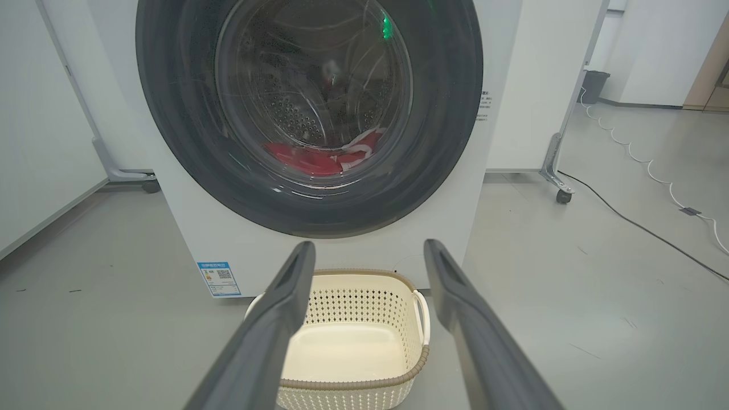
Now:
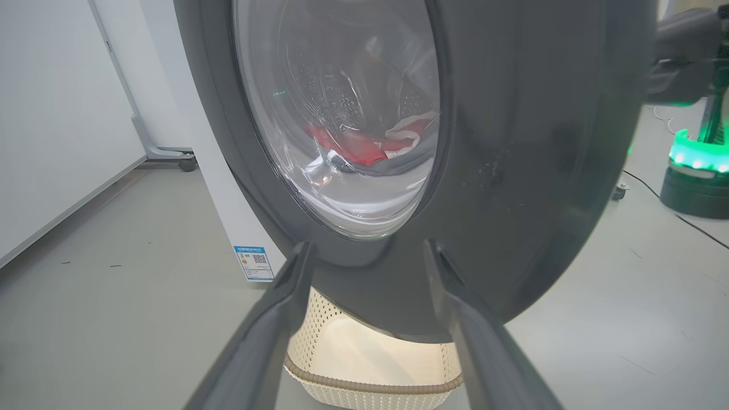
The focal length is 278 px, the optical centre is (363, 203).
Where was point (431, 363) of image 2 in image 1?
[393, 357]
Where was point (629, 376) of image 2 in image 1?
[576, 362]
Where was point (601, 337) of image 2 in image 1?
[550, 328]
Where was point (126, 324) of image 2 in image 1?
[86, 349]
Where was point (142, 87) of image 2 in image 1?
[104, 109]
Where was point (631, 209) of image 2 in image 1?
[578, 212]
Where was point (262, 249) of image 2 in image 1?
[226, 264]
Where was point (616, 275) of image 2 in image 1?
[564, 270]
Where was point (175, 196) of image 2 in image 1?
[138, 218]
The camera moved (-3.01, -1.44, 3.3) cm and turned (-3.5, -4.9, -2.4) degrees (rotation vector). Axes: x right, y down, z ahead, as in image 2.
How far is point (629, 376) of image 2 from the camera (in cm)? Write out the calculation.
In image 1: (576, 362)
Lens distortion: too large to triangulate
Depth ≈ 45.0 cm
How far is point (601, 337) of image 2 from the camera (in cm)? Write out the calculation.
In image 1: (550, 328)
Lens distortion: too large to triangulate
Depth ≈ 51.1 cm
